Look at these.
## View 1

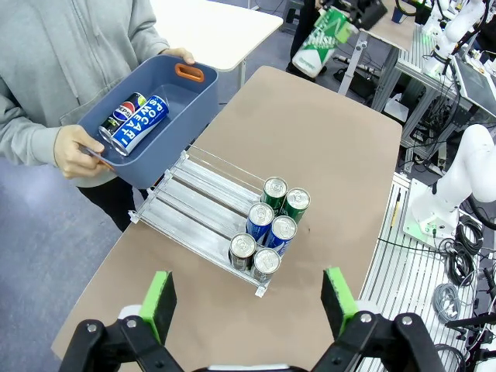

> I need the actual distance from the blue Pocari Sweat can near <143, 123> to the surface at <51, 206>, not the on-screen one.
About 63 inches.
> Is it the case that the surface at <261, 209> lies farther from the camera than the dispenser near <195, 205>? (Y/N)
N
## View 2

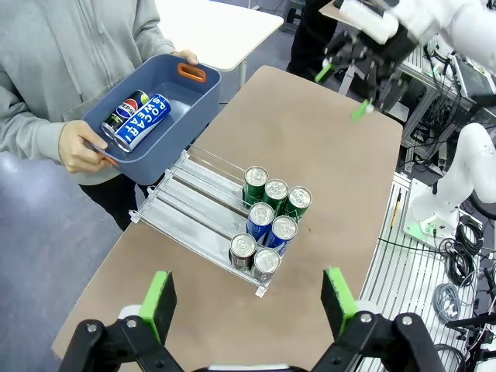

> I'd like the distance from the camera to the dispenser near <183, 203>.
Close to 28 inches.
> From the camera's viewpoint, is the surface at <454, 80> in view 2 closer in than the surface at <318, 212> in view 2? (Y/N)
N
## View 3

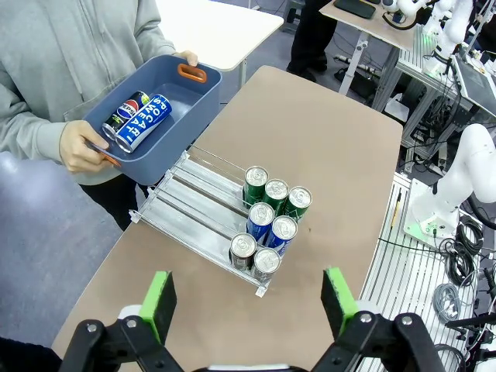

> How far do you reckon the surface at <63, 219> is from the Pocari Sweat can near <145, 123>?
Just about 59 inches.
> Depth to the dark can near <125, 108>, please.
It's 21 inches away.
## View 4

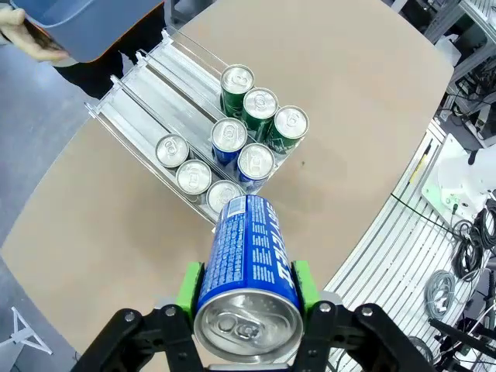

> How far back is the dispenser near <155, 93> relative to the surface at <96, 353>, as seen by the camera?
That's about 18 inches.
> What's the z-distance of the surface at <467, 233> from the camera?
The surface at <467, 233> sits about 26 inches away.
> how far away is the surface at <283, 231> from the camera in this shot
Maybe 20 inches.
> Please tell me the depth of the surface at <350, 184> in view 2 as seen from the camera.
The depth is 31 inches.
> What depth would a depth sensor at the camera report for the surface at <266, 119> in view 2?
35 inches or so.
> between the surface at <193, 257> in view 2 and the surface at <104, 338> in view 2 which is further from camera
The surface at <193, 257> in view 2, by depth.
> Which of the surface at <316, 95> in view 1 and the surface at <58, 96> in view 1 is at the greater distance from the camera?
That's the surface at <316, 95> in view 1.
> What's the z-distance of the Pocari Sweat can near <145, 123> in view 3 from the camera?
About 21 inches from the camera.
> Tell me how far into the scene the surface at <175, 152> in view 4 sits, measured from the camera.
Around 16 inches.
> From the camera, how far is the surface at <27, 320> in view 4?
It's 47 inches away.
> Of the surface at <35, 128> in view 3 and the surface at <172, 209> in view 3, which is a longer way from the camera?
The surface at <172, 209> in view 3, I'd say.
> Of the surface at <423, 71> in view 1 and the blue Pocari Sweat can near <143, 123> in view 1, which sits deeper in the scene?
Probably the surface at <423, 71> in view 1.
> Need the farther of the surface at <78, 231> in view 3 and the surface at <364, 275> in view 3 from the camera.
The surface at <78, 231> in view 3 is more distant.
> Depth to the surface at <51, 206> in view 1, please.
Depth: 63 inches.
